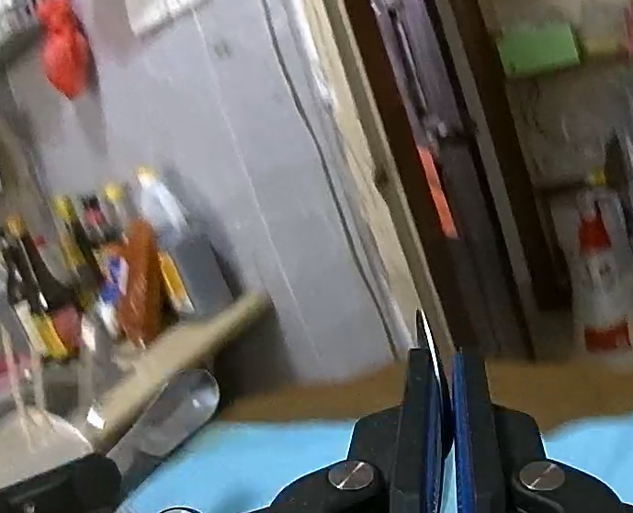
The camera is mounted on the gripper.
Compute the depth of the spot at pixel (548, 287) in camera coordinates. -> 192.1 centimetres
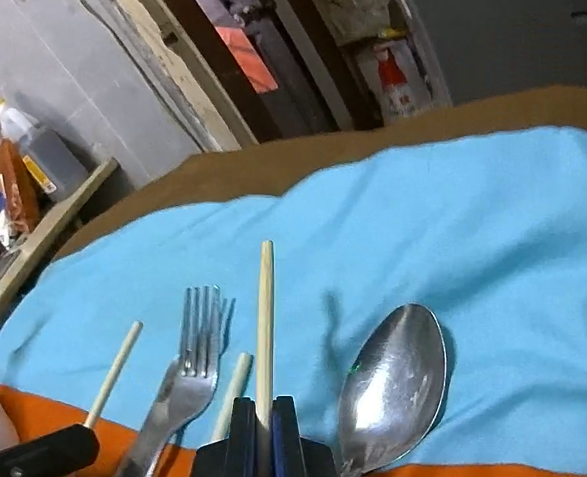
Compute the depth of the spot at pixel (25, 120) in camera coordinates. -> 63.8 centimetres
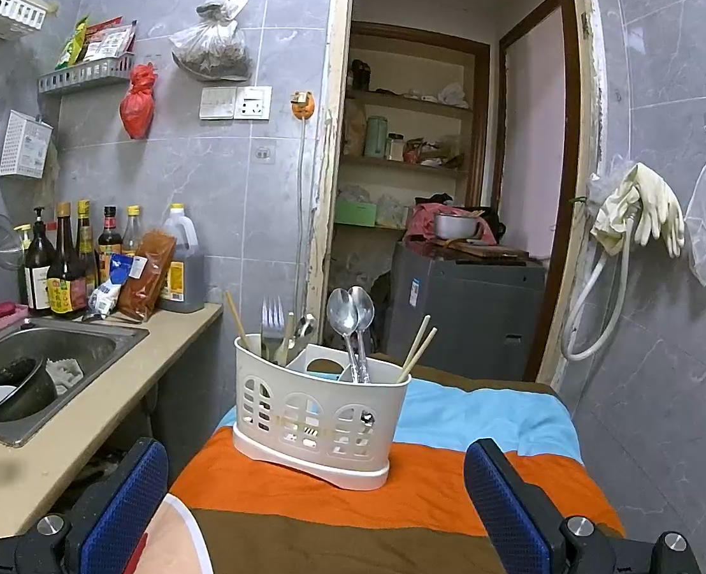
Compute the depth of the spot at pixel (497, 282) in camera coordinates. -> 136.0 centimetres
